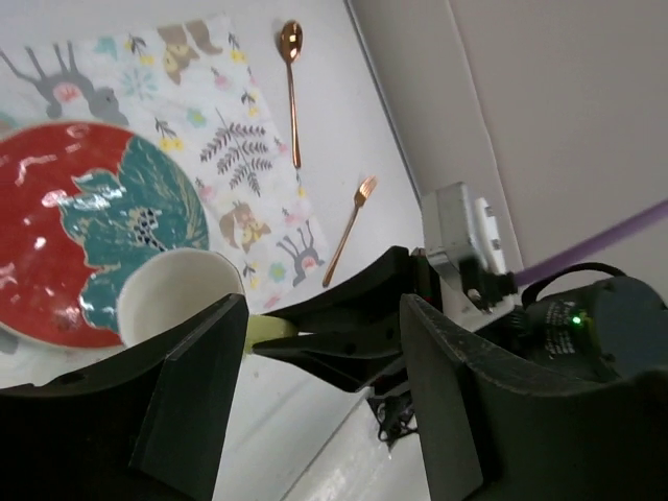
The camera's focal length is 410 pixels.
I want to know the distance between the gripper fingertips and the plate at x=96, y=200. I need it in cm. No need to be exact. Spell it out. Thirty-four centimetres
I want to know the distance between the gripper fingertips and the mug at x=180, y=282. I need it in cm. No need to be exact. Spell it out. Eighteen centimetres
